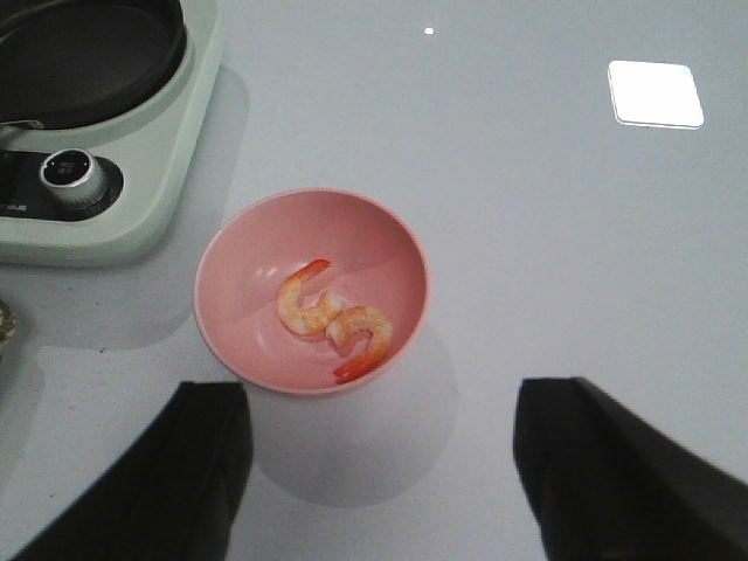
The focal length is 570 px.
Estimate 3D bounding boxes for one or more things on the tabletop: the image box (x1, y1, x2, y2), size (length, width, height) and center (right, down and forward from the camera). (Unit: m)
- pink bowl: [194, 188, 429, 395]; [0.132, 0.114, 0.058]; [-0.036, 0.009, 0.362] m

